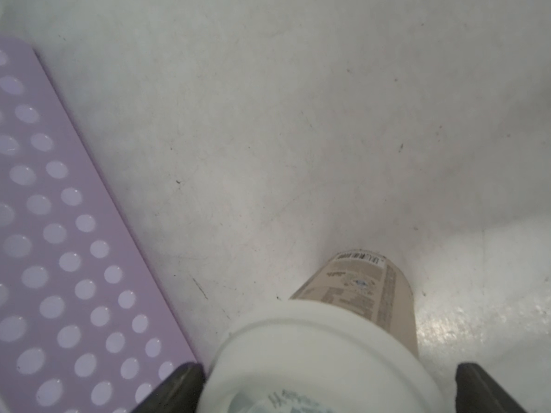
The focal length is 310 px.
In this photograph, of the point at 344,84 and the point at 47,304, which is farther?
the point at 47,304

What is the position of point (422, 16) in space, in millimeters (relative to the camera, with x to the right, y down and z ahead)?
(53, -64, 104)

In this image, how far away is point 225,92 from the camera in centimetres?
15.1

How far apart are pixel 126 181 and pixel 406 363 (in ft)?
0.579

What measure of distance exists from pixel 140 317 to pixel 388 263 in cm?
14.1

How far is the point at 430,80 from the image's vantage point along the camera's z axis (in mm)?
108

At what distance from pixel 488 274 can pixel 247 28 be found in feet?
0.463

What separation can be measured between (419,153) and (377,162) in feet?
0.057

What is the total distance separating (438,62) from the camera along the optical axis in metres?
0.105

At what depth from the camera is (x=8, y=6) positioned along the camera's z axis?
203 millimetres

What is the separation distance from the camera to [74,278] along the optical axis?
172 millimetres

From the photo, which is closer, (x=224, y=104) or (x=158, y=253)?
(x=224, y=104)

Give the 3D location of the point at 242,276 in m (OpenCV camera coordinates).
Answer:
(-0.016, 0.035, 0.176)

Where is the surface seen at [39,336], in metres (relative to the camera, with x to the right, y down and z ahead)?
(-0.098, 0.052, 0.153)

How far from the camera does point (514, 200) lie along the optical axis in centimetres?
10.4

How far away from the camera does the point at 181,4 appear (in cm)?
15.0

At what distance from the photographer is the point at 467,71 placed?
10.1 cm

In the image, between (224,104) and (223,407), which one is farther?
(224,104)

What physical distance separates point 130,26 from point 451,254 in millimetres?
182

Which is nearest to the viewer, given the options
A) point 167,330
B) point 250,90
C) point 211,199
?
point 250,90

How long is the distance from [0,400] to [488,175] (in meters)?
0.200

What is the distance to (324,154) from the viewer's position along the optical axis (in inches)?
5.35

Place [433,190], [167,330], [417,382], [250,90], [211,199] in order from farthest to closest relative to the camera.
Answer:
[167,330] → [211,199] → [250,90] → [433,190] → [417,382]
